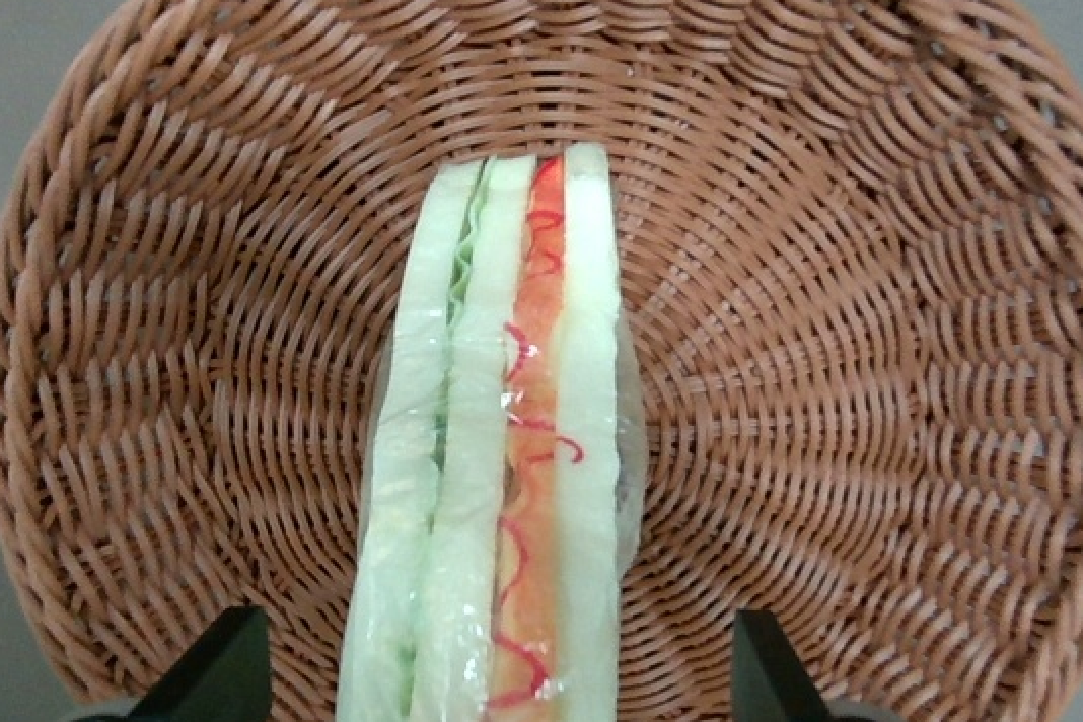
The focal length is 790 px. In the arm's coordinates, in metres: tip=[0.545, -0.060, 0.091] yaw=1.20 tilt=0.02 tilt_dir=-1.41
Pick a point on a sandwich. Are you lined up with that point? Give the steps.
Sandwich: pixel (489, 499)
Spot straight below the gripper: (506, 621)
Gap right in the image ≈ -0.002 m
Gap up in the image ≈ 0.030 m
Image right, in the arm's axes = (cos(yaw), sin(yaw)) = (cos(1.20), sin(1.20)) = (0.362, 0.932)
Image up, in the arm's axes = (-sin(yaw), cos(yaw)) = (-0.932, 0.362)
Move = gap right × image right + gap up × image up = -0.002 × (0.362, 0.932) + 0.030 × (-0.932, 0.362) = (-0.029, 0.009) m
New position = tip + move = (0.545, -0.060) + (-0.029, 0.009) = (0.516, -0.051) m
Distance to move = √((-0.029)² + 0.009²) = 0.030 m
Lined up (within 0.02 m)? 0.030 ≥ 0.02, so no
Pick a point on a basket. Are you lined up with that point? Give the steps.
Basket: pixel (883, 341)
Spot straight below the gripper: (506, 621)
Gap right in the image ≈ 0.104 m
Gap up in the image ≈ 0.048 m
Image right, in the arm's axes = (cos(yaw), sin(yaw)) = (cos(1.20), sin(1.20)) = (0.362, 0.932)
Image up, in the arm's axes = (-sin(yaw), cos(yaw)) = (-0.932, 0.362)
Move = gap right × image right + gap up × image up = 0.104 × (0.362, 0.932) + 0.048 × (-0.932, 0.362) = (-0.007, 0.114) m
New position = tip + move = (0.545, -0.060) + (-0.007, 0.114) = (0.538, 0.054) m
Distance to move = √((-0.007)² + 0.114²) = 0.114 m
Lined up (within 0.02 m)? 0.114 ≥ 0.02, so no
